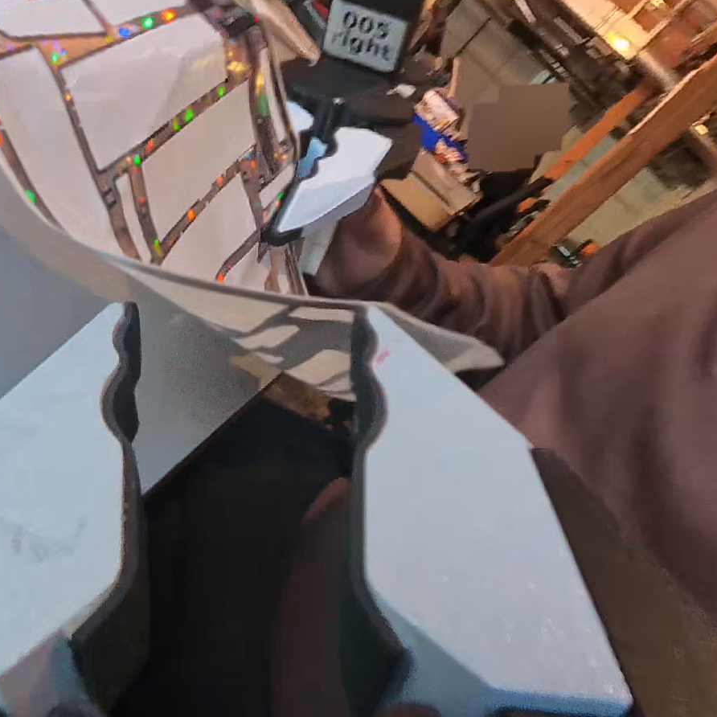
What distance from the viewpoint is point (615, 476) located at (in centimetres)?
29.9

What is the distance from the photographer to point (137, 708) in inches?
8.13

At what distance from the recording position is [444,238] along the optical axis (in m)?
3.611

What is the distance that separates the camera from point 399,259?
40.3 cm

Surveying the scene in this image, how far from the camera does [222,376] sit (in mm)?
282

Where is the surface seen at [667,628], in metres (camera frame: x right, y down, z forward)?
(0.031, 0.029, 0.074)

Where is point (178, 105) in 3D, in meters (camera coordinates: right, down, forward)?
(-0.050, -0.068, 0.169)

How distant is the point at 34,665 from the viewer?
59 millimetres

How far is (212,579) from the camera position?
26.3 cm

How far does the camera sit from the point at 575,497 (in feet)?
0.296

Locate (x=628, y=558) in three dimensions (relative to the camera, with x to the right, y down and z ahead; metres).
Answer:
(0.030, 0.024, 0.082)

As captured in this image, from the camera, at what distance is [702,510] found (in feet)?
0.862
